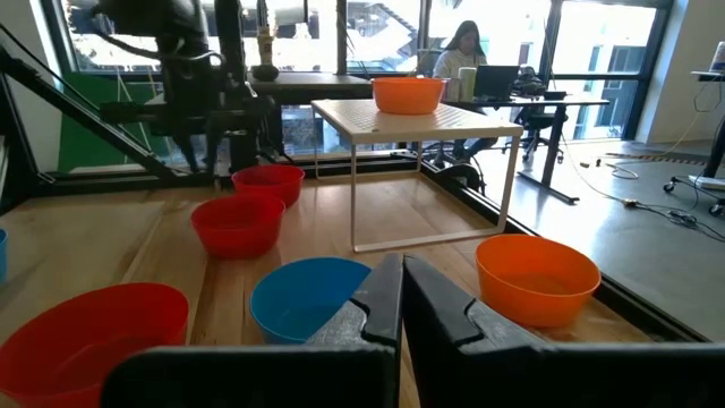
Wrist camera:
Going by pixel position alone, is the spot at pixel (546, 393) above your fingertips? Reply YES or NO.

NO

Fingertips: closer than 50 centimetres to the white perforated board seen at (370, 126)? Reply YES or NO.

YES

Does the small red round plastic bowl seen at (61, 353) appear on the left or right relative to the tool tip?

left

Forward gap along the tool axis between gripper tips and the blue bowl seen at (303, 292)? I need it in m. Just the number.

0.223

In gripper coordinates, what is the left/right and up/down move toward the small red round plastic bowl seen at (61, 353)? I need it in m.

left: 0.258 and down: 0.158

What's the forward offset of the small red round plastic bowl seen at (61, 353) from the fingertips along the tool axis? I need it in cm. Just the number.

14.2

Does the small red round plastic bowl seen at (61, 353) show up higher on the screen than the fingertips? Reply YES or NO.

NO

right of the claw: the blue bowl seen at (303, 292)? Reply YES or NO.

NO

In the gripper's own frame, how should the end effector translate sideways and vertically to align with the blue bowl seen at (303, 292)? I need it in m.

left: 0.078 and down: 0.154

